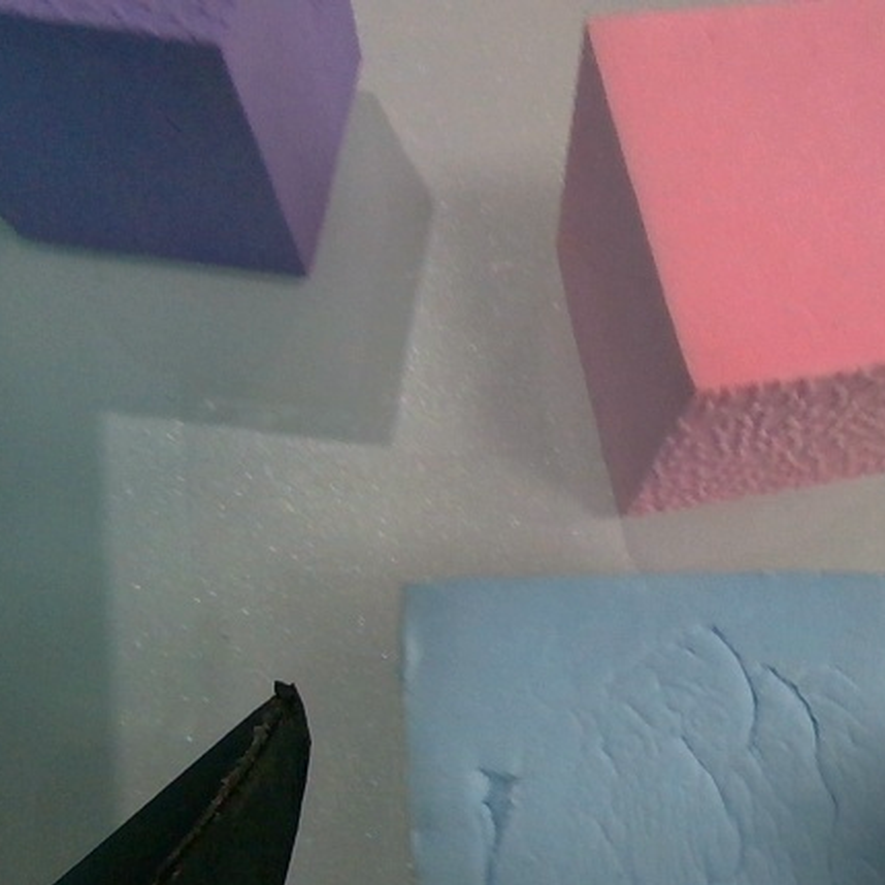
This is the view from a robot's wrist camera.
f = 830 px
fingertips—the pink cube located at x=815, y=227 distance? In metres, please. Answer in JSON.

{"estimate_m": 0.067}

